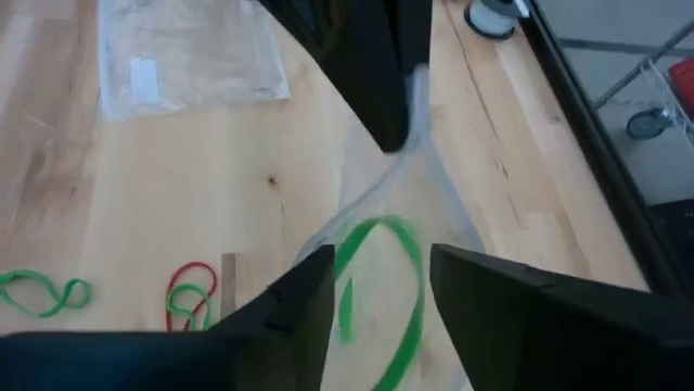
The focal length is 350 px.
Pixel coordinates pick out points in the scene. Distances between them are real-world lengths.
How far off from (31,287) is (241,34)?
0.269 metres

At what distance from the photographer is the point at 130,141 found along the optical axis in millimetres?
275

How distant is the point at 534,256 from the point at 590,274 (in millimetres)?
54

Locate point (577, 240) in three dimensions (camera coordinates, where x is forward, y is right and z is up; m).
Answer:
(0.317, 0.207, -0.039)

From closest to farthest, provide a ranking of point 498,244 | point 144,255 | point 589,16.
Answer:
point 144,255
point 498,244
point 589,16

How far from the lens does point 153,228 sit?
0.250m

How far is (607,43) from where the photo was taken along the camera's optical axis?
5.887 feet

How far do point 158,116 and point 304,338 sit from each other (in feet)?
0.931

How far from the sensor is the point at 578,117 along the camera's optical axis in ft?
1.231

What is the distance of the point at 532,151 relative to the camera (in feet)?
1.163

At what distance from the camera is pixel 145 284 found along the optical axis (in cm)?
23.3

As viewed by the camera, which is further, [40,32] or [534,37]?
[534,37]

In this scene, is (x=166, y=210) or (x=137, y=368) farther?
(x=166, y=210)

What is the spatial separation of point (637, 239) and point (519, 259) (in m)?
0.122

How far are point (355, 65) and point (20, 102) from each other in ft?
1.033

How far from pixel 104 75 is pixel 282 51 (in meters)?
0.156

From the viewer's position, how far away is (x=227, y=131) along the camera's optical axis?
29.6cm

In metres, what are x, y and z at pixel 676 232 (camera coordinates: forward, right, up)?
(0.544, 0.510, -0.055)

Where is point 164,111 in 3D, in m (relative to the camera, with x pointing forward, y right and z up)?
(0.293, -0.155, 0.072)

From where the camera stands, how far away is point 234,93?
314mm

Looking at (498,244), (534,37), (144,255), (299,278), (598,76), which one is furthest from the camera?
(598,76)

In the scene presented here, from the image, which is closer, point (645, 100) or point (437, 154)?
point (437, 154)

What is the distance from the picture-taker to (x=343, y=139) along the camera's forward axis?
0.315 m
